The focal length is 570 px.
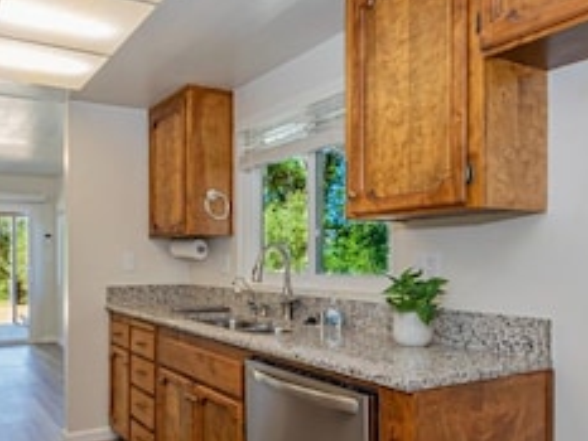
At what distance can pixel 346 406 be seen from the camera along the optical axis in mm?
1710

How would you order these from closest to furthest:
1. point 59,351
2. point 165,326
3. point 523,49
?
point 523,49 → point 165,326 → point 59,351

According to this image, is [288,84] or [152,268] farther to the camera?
[152,268]

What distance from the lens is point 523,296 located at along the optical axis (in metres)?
2.08

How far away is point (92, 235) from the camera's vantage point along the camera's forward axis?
11.7 feet

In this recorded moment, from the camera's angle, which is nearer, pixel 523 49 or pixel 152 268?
pixel 523 49

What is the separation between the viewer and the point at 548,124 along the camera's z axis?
2.06 meters

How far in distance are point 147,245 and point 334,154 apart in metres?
1.51

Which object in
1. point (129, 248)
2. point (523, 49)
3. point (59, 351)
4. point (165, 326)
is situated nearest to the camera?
point (523, 49)

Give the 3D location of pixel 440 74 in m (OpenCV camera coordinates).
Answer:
(0.41, -0.45, 1.99)

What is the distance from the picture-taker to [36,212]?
23.6 ft

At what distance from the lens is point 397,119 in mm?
2127

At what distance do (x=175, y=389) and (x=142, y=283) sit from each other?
1.21 meters

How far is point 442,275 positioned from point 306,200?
104 cm

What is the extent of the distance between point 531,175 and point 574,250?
10.4 inches

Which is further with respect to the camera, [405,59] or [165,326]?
[165,326]

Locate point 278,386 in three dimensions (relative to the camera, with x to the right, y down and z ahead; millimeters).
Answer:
(-81, 590, 1964)

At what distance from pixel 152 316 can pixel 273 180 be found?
111 centimetres

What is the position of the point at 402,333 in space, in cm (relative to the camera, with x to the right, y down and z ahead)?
(36, 44, 221)

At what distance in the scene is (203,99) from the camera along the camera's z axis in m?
3.51

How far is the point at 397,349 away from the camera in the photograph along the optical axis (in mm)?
2138

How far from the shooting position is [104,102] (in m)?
3.64

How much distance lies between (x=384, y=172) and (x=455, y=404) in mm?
836
